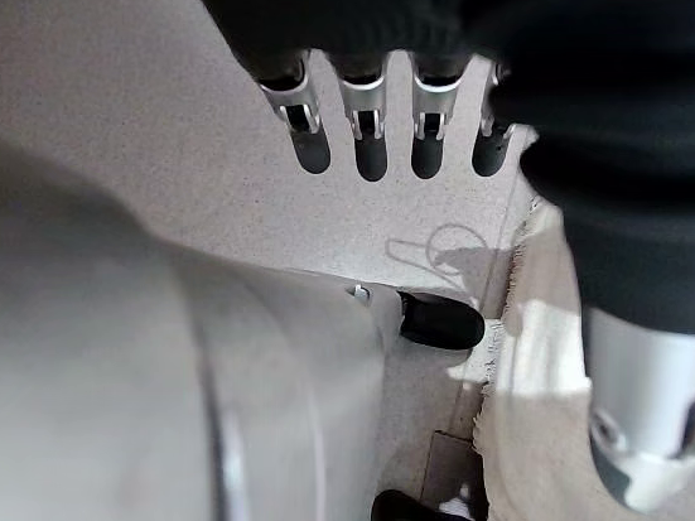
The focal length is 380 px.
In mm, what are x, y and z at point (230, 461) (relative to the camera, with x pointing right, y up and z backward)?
(-29, -50, -98)

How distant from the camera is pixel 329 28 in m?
0.07

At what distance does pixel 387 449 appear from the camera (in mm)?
546

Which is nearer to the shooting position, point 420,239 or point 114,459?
point 114,459

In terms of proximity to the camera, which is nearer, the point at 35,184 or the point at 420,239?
the point at 35,184

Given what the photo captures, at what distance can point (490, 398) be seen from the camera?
495 millimetres

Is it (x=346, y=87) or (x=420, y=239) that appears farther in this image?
(x=420, y=239)

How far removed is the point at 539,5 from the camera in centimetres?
5.3

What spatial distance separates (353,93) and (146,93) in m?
0.71

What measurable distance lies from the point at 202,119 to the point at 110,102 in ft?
0.60

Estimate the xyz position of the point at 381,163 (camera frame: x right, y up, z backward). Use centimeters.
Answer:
(1.6, 4.4, -16.8)

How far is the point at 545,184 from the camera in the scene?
0.207 feet

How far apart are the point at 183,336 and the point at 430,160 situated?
0.13 meters

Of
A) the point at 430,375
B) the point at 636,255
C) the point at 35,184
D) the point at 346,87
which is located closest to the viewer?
the point at 636,255

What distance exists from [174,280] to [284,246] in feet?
1.69

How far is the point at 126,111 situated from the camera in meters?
0.70

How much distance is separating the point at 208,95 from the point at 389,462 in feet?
2.20

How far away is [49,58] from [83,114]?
5.98 inches

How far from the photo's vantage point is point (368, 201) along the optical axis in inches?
23.40

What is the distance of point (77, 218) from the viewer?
9.3cm

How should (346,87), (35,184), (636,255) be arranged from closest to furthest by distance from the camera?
1. (636,255)
2. (35,184)
3. (346,87)

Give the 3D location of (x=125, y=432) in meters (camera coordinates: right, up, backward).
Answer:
(-0.042, -0.033, -0.076)

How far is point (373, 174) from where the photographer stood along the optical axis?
0.566 ft
